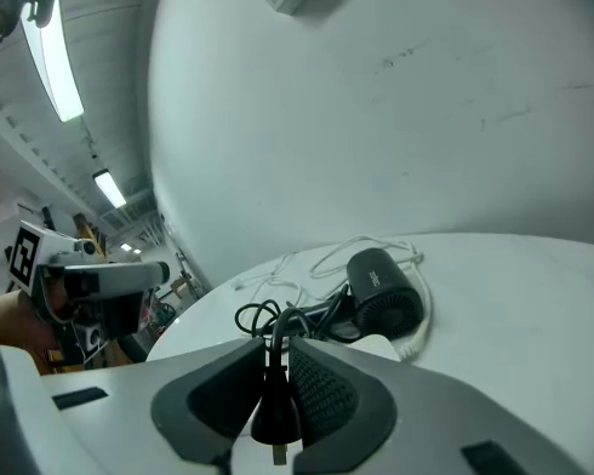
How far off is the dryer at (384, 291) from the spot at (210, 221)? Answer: The spot at (210, 221) and the dryer at (384, 291) are 48.7 in apart.
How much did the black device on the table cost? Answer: The photo can't show what it cost.
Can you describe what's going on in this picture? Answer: A gripper with dark textured fingers is holding a black cable with a plug above a white table. On the table lie a dark cylindrical device, a coiled black cord and a white cable, against a scuffed pale wall. To the left, another handheld device with a black-and-white square marker is visible, with a cluttered room and ceiling lights behind it.
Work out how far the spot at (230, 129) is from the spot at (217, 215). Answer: The distance from the spot at (230, 129) to the spot at (217, 215) is 23.1 in.
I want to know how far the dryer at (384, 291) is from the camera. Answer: The dryer at (384, 291) has a depth from the camera of 6.7 in.
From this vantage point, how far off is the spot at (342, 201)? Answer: The spot at (342, 201) sits 17.5 in from the camera.
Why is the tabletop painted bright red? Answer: It isn't red; it's white.
